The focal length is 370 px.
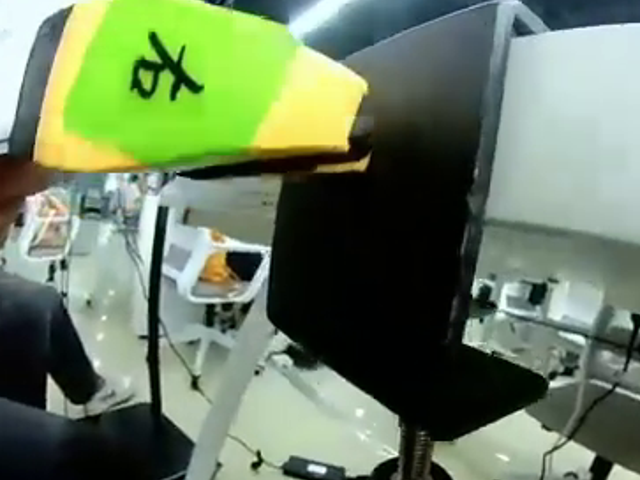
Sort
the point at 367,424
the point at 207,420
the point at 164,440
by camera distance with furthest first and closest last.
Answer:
1. the point at 367,424
2. the point at 164,440
3. the point at 207,420

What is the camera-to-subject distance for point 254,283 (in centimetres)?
154.0

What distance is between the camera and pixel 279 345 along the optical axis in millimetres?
2158

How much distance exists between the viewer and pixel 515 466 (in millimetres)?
1037

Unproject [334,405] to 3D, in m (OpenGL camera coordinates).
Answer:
(0.040, -0.698, -1.484)

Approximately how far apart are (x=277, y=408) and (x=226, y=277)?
0.567m

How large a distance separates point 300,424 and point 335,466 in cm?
30.6

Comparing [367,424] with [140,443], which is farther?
[367,424]

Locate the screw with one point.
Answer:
(415, 452)

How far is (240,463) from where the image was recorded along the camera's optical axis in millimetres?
979

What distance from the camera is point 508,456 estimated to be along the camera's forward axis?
112.1 cm

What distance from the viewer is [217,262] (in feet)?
4.892

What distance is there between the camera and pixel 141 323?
6.254ft

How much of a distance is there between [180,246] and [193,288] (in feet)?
0.643

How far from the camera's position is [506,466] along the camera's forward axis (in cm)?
104.4

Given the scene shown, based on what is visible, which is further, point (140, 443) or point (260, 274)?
point (260, 274)

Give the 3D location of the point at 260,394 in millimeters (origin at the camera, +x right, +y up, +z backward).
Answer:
(-281, -638, -1490)

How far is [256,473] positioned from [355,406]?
0.658m
